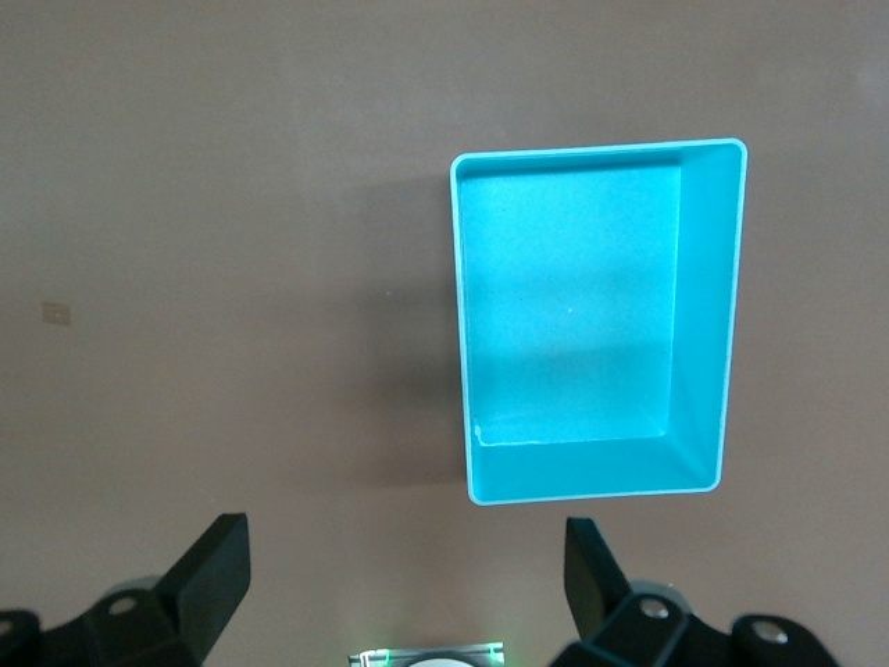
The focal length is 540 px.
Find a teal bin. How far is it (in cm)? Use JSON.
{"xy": [597, 253], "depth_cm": 54.9}
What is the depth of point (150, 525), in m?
0.632
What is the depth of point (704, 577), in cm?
65.5
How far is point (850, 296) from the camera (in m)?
0.563
